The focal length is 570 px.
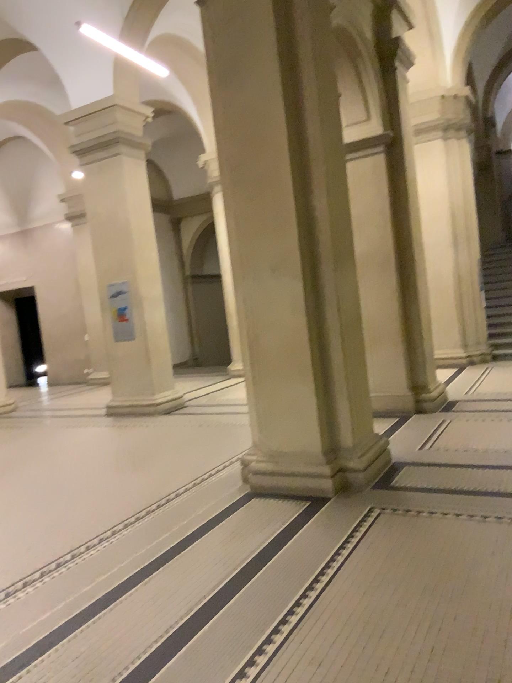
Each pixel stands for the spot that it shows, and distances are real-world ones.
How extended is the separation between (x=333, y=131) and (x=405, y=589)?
10.8 feet

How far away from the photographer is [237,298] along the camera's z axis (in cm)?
452

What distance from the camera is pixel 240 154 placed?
4.36 meters

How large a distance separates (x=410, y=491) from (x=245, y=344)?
166 centimetres

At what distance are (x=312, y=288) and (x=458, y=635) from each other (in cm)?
254

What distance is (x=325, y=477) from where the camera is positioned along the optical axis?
4266 millimetres

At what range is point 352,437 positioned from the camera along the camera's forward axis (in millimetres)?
4438

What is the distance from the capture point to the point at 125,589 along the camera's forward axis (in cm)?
310

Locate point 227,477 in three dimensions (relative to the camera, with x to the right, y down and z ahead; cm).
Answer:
(-25, 125, 496)

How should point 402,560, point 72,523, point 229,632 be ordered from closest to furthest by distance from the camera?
point 229,632
point 402,560
point 72,523

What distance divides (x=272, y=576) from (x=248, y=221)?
2.56 meters

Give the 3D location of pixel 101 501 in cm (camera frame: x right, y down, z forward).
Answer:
(-125, 137, 465)

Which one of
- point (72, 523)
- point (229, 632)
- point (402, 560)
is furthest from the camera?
point (72, 523)

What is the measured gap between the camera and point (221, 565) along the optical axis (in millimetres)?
3246

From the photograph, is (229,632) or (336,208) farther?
(336,208)

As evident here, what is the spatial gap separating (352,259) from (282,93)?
1374 millimetres

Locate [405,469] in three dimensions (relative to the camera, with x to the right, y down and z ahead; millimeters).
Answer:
(1221, 1098, 4609)

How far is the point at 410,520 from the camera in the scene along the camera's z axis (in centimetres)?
359

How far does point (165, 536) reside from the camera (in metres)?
3.78

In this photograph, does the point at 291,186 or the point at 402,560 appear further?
the point at 291,186

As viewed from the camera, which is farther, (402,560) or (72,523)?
(72,523)

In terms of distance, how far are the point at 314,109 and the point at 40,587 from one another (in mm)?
3724

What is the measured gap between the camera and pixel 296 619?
2598 millimetres
